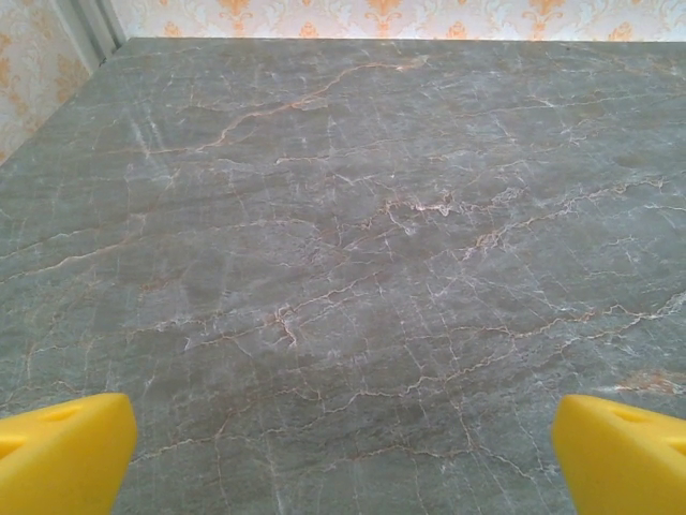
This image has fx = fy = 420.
Query: Which of the two, point (88, 376) or point (405, 39), is further from the camera?
Result: Point (405, 39)
Query: Are the camera and point (528, 177) separated by more than 30 cm? (yes/no)
Result: No
Query: Tell me the distance from the camera to point (457, 265).
Result: 21.2 cm
Query: What's the range from the camera to point (286, 340)?
Result: 19.0 cm
Query: Quick one: depth of point (497, 425)?
Result: 16.2 cm
